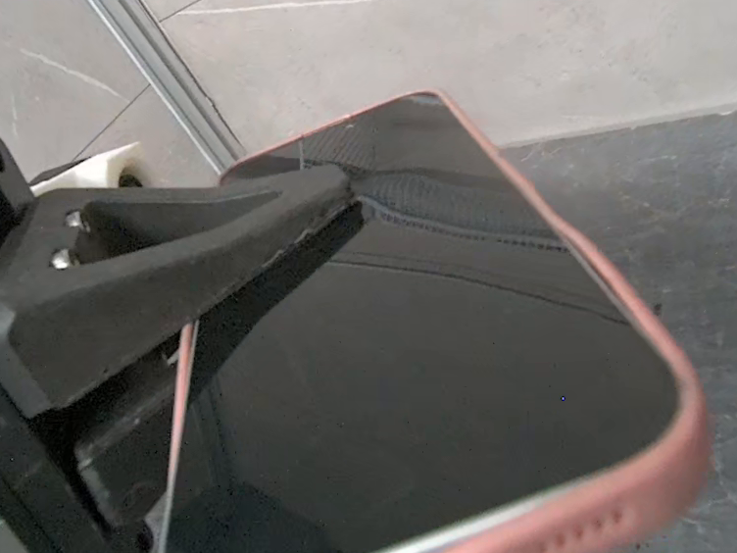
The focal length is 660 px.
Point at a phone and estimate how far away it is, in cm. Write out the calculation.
Location: (440, 406)
Edges: (170, 468), (617, 273)
Span in the image = √((617 - 170)² + (468 - 273)²) = 488 px
Physical span ≈ 7.2 cm
Depth = focal length · physical span / span in the image = 660 · 7.2 / 488 = 9.7 cm
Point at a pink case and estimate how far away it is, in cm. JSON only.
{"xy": [636, 496], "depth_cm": 7.0}
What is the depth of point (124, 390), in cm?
13.2
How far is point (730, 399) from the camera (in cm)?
31.9
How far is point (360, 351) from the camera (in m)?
0.106
